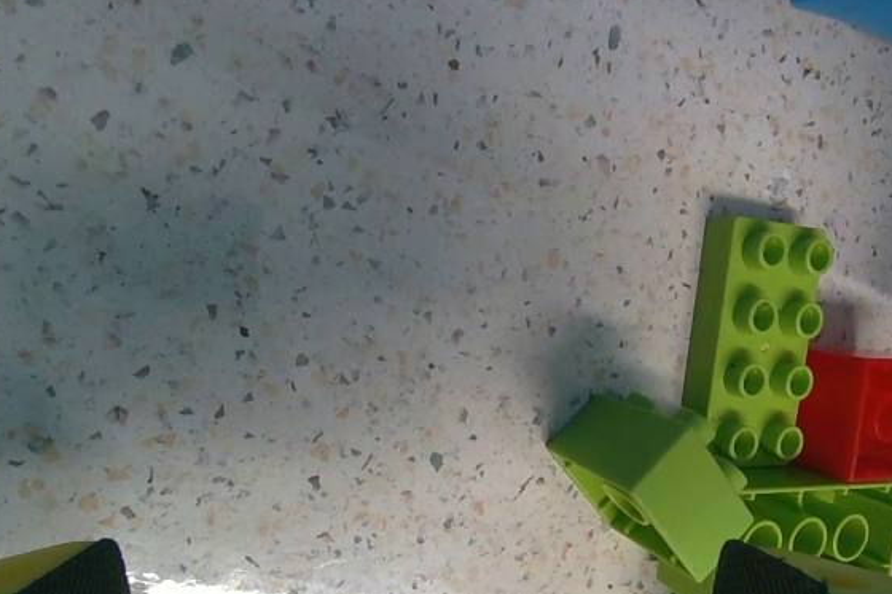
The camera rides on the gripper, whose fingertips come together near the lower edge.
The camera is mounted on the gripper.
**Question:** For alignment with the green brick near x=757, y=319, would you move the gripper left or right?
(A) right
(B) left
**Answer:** (A)

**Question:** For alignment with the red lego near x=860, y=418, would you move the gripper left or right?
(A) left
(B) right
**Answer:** (B)

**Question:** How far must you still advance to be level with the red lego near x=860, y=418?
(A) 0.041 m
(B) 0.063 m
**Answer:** (B)

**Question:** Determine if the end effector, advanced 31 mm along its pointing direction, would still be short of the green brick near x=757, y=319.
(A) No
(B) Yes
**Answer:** (B)

